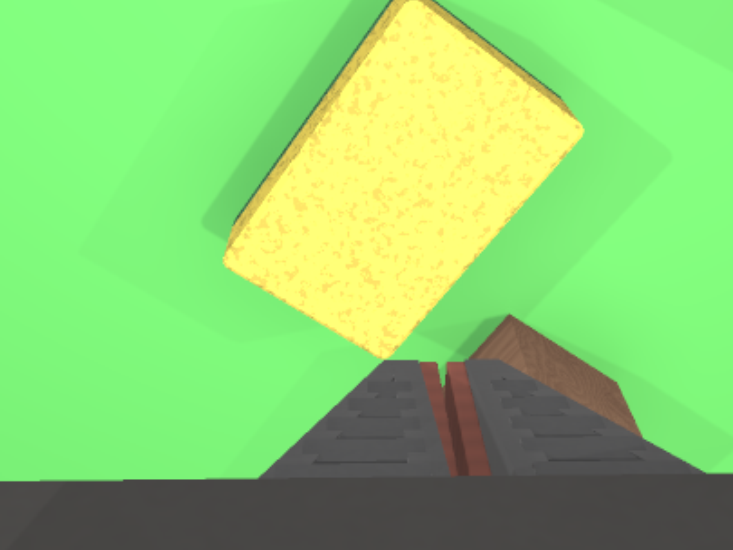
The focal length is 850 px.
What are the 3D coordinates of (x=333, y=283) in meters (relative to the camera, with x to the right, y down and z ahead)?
(-0.011, 0.003, 0.288)

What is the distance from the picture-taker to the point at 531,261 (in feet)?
1.059

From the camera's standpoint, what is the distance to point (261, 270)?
11.25 inches

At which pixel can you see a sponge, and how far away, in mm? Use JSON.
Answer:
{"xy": [399, 176], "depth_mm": 271}

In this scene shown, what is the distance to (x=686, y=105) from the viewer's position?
29.5 centimetres

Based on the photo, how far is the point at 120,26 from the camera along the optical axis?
28.0cm

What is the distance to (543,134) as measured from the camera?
0.265 m

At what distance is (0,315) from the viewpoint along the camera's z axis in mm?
330

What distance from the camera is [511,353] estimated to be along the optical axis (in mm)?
315

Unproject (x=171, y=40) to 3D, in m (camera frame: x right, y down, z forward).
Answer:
(-0.064, -0.077, 0.282)

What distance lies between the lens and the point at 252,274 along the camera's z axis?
28.6 centimetres
